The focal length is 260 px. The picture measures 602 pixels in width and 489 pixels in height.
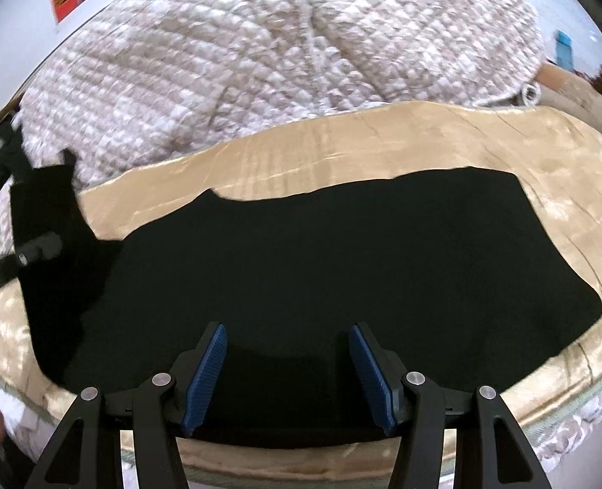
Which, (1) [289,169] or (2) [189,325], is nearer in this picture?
(2) [189,325]

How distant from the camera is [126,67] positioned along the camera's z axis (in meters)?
0.365

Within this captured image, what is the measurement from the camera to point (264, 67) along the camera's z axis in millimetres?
398

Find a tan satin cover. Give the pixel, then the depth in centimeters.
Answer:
[330, 147], 31.5 centimeters

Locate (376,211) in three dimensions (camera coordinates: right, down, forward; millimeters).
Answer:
(56, -25, 188)

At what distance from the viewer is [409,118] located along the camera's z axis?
1.094 feet

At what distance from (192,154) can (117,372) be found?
1.329ft

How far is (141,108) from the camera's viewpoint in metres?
0.424

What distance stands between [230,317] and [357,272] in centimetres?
8.4

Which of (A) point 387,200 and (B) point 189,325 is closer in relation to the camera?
(B) point 189,325

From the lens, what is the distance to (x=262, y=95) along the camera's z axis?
0.443 metres

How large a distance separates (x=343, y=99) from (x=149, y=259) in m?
0.448

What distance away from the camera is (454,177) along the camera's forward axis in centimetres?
18.4

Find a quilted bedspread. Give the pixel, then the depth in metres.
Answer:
(288, 54), 0.383 metres

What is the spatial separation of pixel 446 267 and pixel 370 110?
34.5 cm

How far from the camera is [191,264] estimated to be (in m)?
0.198

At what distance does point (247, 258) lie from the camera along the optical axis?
0.188 m

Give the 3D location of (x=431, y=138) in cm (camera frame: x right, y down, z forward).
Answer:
(17.0, -14.0, 28.9)

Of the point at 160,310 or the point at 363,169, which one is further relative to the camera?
the point at 363,169
